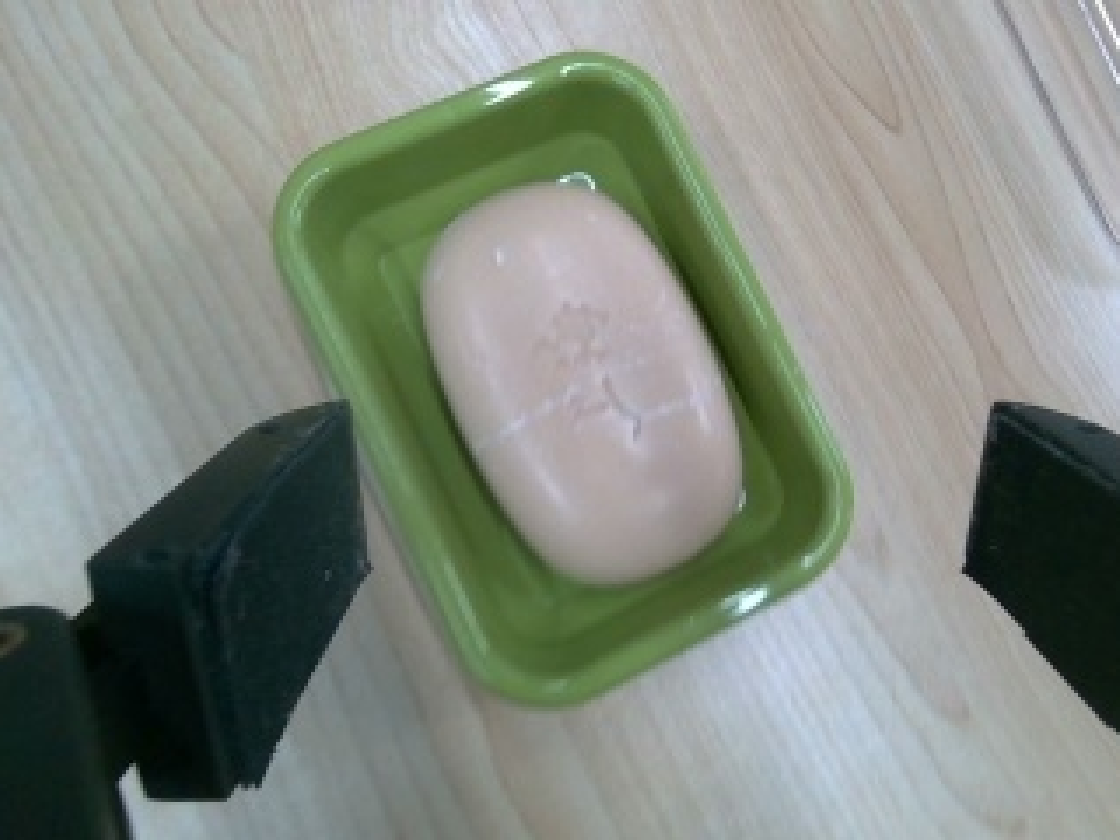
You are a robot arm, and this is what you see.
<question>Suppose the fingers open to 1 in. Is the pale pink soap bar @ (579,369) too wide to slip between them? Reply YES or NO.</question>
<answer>YES</answer>
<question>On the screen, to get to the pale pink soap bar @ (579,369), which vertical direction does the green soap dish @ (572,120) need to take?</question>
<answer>Down</answer>
